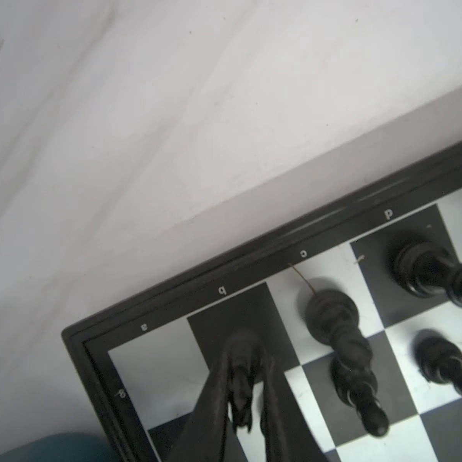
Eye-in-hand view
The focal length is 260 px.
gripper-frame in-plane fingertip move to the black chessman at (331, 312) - Right: 31 mm, up: 20 mm.
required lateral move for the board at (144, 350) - Left.
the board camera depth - 108 mm.
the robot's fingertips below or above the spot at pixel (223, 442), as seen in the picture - Above.
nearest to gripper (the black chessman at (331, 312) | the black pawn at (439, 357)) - The black chessman.
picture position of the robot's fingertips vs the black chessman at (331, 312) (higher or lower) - Lower.
